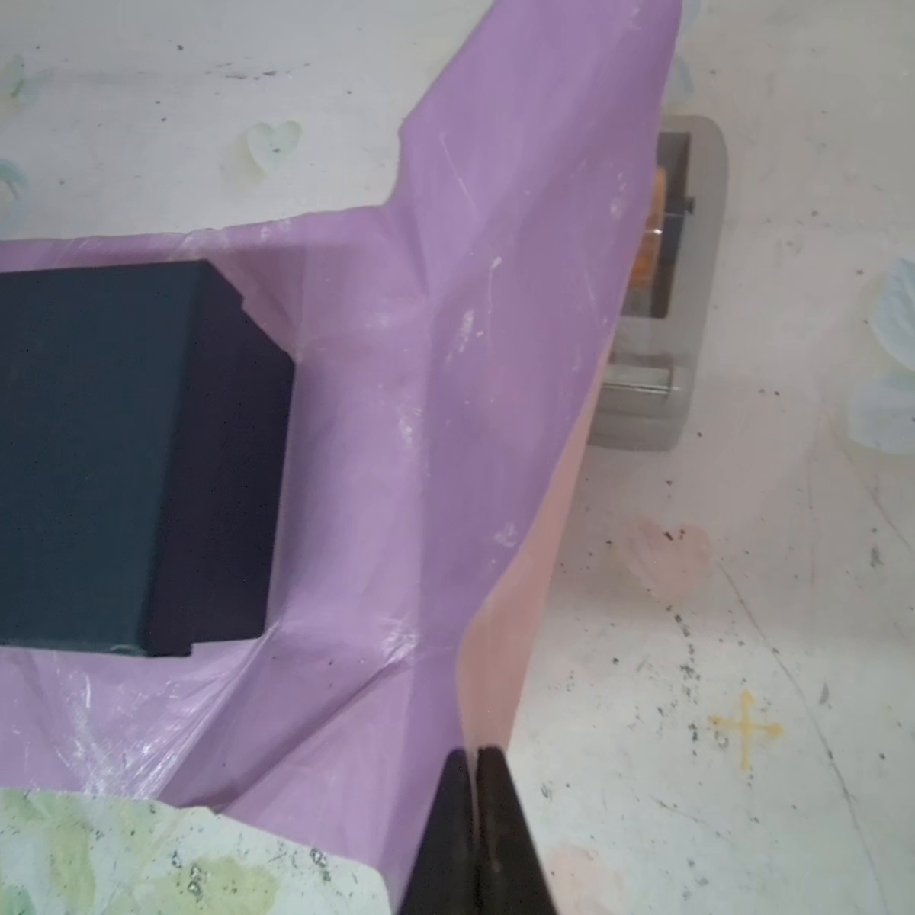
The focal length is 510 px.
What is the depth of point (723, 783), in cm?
19.4
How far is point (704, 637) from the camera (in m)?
0.205
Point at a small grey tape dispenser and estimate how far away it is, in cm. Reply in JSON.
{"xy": [682, 316], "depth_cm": 19.8}
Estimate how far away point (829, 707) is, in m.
0.194
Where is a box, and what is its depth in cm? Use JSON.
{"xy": [50, 451], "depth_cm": 17.6}
